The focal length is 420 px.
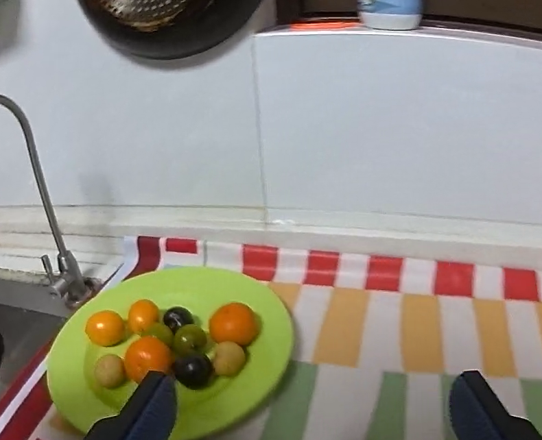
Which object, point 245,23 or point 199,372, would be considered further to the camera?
point 245,23

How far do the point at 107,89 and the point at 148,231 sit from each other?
175mm

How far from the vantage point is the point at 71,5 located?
0.40 m

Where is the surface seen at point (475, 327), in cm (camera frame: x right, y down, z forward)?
(18.6, 9.6, 34.6)

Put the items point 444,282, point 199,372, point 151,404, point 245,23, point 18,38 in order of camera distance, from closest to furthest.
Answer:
point 151,404 → point 199,372 → point 245,23 → point 444,282 → point 18,38

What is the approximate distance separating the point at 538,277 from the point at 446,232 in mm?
114

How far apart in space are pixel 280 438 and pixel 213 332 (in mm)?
106

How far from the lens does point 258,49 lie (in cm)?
38.3

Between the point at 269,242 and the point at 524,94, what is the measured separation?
30.4 cm

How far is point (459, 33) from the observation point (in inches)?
13.80

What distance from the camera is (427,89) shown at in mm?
359

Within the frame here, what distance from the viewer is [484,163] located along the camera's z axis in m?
0.38

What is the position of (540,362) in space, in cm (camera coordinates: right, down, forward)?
(22.9, 11.9, 29.4)

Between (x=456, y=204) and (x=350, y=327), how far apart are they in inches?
6.63

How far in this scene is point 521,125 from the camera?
1.138ft

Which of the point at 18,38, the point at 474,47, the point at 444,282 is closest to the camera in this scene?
the point at 474,47

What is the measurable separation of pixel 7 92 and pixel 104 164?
189 mm

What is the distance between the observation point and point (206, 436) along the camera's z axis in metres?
0.27

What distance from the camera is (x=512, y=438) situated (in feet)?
0.23

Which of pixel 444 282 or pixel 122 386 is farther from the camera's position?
pixel 444 282

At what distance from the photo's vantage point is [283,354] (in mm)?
317

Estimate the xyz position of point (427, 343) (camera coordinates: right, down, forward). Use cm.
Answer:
(13.4, 10.6, 33.7)
